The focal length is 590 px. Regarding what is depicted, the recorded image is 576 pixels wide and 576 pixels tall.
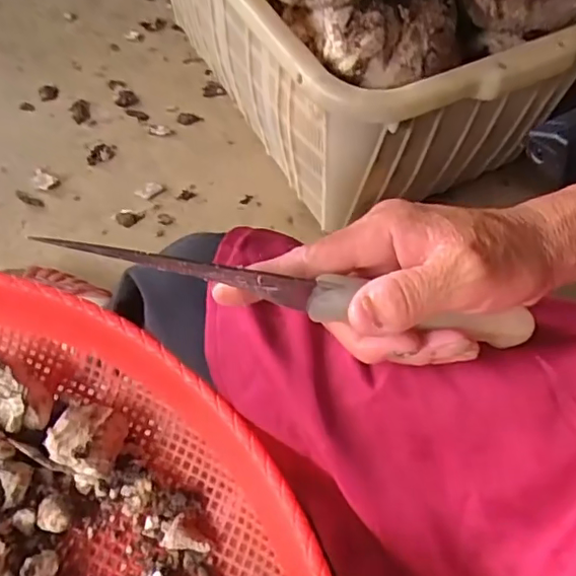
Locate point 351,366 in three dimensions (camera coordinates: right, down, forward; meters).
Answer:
(0.030, 0.038, 0.282)

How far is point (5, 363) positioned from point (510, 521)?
0.960 feet

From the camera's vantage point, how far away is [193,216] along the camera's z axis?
0.832 m

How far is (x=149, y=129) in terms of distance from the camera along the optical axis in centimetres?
90.5

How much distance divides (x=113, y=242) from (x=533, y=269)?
654 mm

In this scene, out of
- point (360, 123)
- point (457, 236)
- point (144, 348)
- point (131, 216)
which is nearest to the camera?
point (457, 236)

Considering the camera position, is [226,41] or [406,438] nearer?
[406,438]

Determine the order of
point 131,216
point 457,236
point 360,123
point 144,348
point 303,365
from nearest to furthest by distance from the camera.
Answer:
point 457,236
point 303,365
point 144,348
point 360,123
point 131,216

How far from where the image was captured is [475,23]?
2.192 feet

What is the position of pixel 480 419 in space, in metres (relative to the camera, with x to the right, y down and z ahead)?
(0.093, 0.064, 0.285)

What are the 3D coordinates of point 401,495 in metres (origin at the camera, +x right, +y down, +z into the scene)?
(0.057, 0.104, 0.293)

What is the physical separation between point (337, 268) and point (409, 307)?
3.6 centimetres

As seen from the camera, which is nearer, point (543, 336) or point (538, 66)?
point (543, 336)

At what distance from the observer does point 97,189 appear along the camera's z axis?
2.729ft

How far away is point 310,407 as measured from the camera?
0.943 ft

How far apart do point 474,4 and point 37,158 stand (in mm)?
626

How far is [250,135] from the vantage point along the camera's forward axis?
89.6 cm

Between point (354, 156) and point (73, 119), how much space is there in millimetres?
500

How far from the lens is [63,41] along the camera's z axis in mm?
1001

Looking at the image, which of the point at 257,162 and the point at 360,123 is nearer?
the point at 360,123

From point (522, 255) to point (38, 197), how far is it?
0.737 metres

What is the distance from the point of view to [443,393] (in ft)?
0.929

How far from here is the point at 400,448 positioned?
28.9 centimetres
